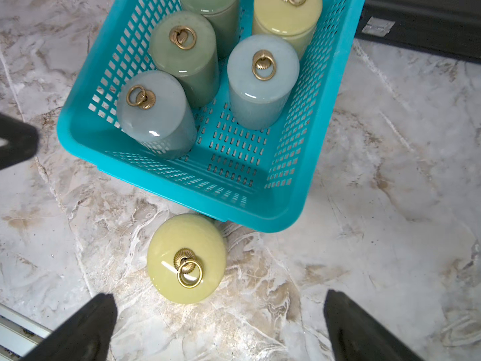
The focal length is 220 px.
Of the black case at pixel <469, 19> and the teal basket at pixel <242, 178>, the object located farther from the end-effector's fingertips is the black case.
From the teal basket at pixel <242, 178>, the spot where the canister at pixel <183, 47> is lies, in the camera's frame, 7.2 cm to the left, 13.7 cm up and 6.6 cm back.
